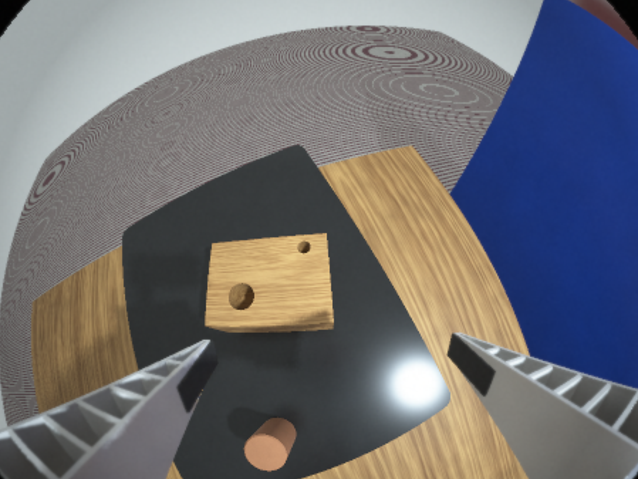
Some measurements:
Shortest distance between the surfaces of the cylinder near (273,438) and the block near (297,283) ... 98 mm
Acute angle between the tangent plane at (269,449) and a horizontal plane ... 0°
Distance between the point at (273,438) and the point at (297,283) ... 142 mm
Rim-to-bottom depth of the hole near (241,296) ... 33 mm
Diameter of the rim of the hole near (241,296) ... 26 mm
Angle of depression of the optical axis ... 63°
